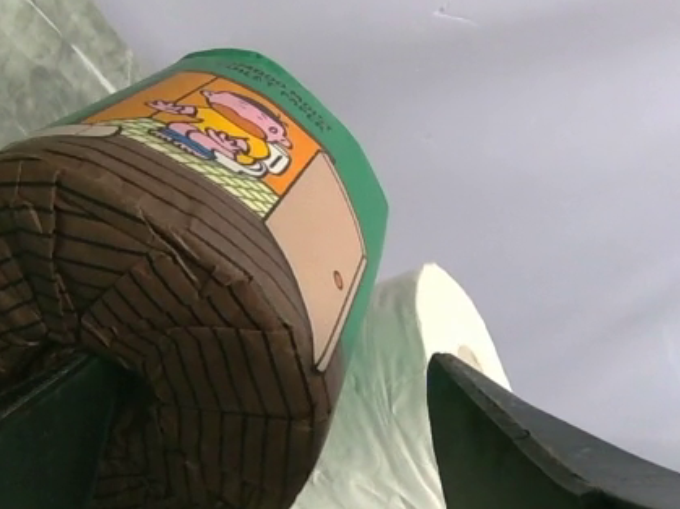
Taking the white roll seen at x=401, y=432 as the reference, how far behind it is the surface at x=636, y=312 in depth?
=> approx. 239 mm
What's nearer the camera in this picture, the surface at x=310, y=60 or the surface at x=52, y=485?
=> the surface at x=52, y=485
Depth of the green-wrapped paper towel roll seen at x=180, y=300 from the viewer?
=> approx. 113 mm
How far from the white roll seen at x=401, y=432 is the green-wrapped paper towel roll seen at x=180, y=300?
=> approx. 128 mm
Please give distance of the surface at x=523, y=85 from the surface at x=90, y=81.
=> approx. 231 mm
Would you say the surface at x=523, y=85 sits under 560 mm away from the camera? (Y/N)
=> Y
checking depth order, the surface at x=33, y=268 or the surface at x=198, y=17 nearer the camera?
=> the surface at x=33, y=268
